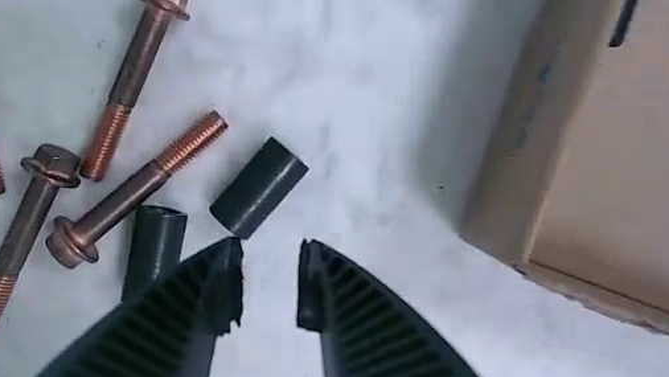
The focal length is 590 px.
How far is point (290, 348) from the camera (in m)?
0.224
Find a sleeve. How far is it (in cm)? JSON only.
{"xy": [258, 187], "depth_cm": 20.7}
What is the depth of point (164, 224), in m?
0.214
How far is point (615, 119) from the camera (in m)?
0.217
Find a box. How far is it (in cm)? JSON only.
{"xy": [546, 77], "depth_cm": 20.2}
